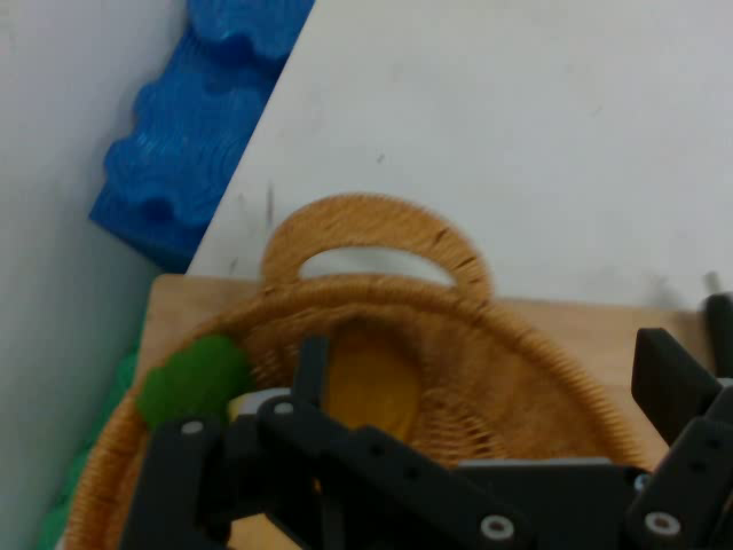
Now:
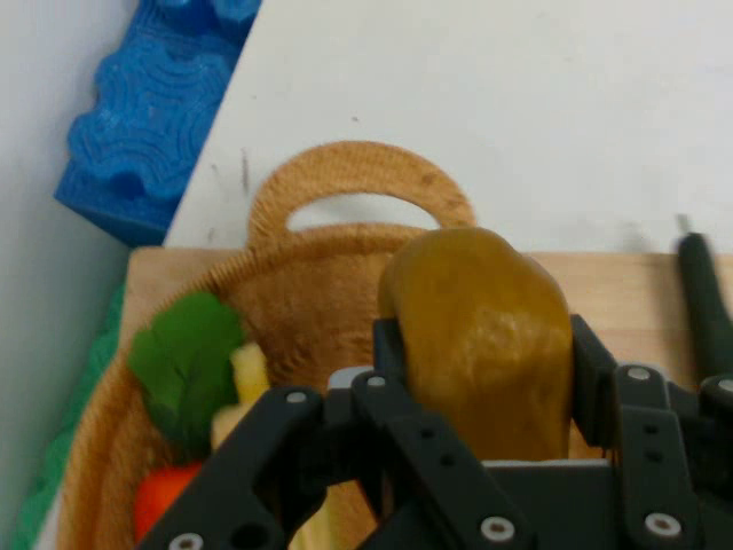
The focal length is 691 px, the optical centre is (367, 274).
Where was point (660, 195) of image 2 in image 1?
[691, 250]
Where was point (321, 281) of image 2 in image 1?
[334, 326]
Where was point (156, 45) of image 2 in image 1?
[194, 74]
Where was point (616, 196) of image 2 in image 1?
[645, 249]
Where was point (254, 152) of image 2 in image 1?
[280, 188]
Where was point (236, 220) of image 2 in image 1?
[258, 254]
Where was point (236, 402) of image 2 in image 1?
hidden
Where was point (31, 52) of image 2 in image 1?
[72, 79]
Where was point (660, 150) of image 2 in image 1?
[693, 203]
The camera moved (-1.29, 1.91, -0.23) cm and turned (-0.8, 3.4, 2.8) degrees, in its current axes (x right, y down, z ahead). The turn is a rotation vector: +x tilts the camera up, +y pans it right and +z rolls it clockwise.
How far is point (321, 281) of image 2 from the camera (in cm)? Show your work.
Same point in image 1: (334, 326)
Lens distortion: small
Without the rotation = (334, 326) rotated by (0.8, -3.4, -2.8) degrees = (295, 319)
Shift in y = 319 - 281 = 38 px
Pixels from centre = 319 - 274 = 45 px
Depth = (focal length * move down - pixels from centre * move ahead) / shift = (691 * 1.91 - 45 * (-0.23)) / 38 = (1319.81 - (-10.35)) / 38 = 1330.16 / 38 = 35.0 cm
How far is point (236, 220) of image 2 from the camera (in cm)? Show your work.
Same point in image 1: (258, 254)
Lens distortion: small
Without the rotation = (258, 254) rotated by (0.8, -3.4, -2.8) degrees = (214, 250)
Shift in y = 250 - 220 = 30 px
Pixels from centre = 250 - 274 = -24 px
Depth = (focal length * move down - pixels from centre * move ahead) / shift = (691 * 1.91 - (-24) * (-0.23)) / 30 = (1319.81 - 5.52) / 30 = 1314.29 / 30 = 43.8 cm
